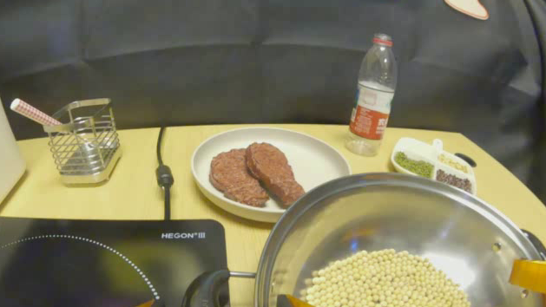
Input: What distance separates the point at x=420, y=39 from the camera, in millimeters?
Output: Approx. 548 millimeters.
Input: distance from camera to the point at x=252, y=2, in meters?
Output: Approx. 0.448 meters.
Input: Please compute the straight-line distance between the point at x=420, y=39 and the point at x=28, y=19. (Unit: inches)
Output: Approx. 32.7 inches.
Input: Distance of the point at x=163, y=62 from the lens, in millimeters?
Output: Approx. 457 millimeters.
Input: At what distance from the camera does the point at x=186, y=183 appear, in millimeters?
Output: Approx. 357 millimeters.
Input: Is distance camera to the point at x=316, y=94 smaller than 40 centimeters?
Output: No.
